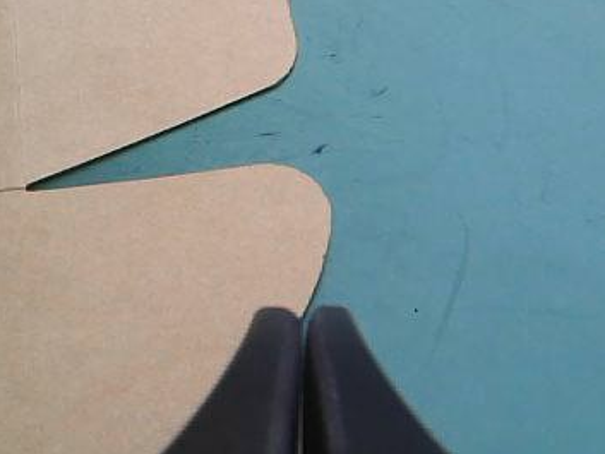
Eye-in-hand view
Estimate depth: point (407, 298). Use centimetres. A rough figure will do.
About 26 cm.
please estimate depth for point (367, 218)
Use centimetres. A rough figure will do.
About 27 cm.
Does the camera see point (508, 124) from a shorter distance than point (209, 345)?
No.
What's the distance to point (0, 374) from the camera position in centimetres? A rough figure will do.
About 24 cm.
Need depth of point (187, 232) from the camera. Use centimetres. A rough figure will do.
About 27 cm.
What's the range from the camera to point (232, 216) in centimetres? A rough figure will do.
About 27 cm.
